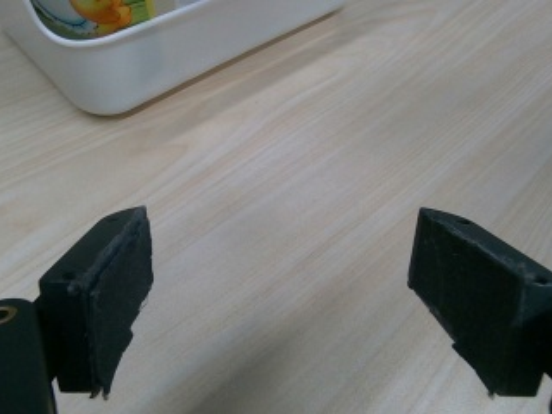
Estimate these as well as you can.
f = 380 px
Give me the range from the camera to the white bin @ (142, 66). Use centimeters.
About 17.7 centimeters from the camera.

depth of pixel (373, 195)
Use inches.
Close to 7.5 inches.

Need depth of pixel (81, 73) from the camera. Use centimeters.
Its depth is about 16.3 centimeters.

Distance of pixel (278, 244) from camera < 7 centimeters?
No.

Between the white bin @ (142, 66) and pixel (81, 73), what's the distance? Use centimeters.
Just about 2.8 centimeters.

